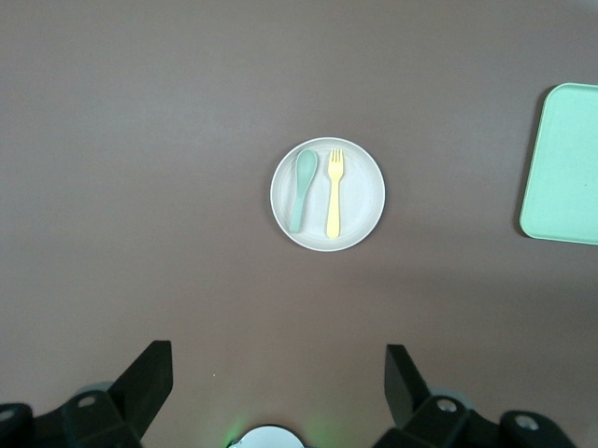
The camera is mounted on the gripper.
distance camera the surface at (214,296)

around 0.696 meters

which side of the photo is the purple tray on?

the tray is mint green, and it's on the right

In three-dimensional space, how far apart are the surface at (214,296) and the fork at (333,190)?

around 0.303 meters

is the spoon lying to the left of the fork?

yes, it's on the left

How distant is the spoon at (301,187) from the plate at (363,182)?

around 0.112 meters

Report the depth value at the spoon at (301,187).

around 0.644 meters

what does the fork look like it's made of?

plastic, by the look of it

